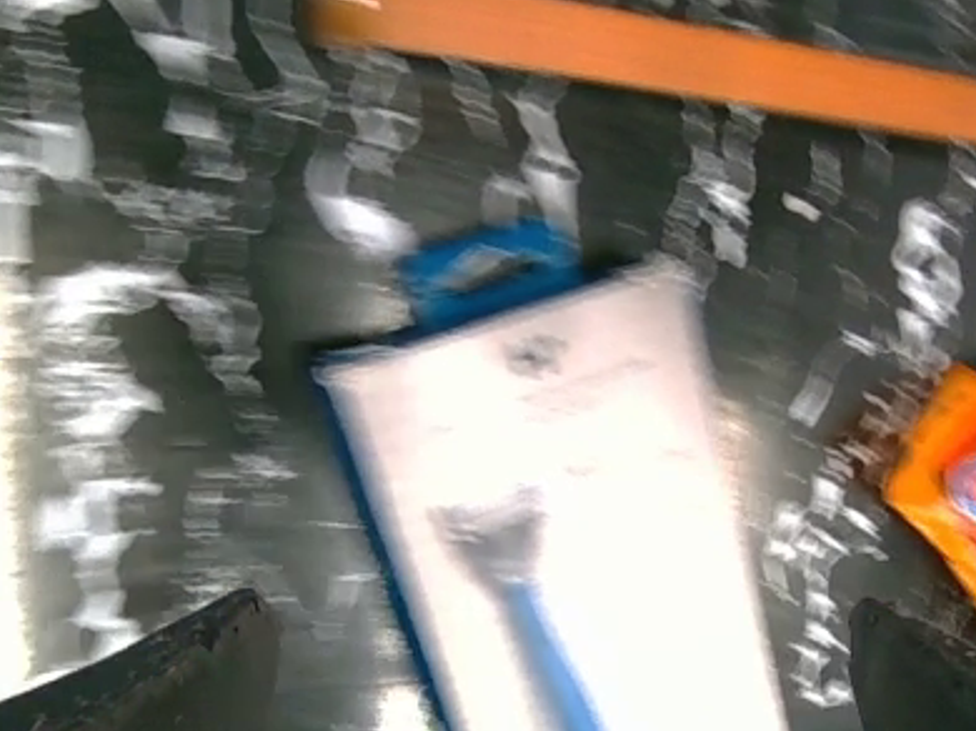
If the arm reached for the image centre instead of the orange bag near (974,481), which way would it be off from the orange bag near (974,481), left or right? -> Left
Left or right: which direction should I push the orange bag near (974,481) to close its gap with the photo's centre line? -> Left
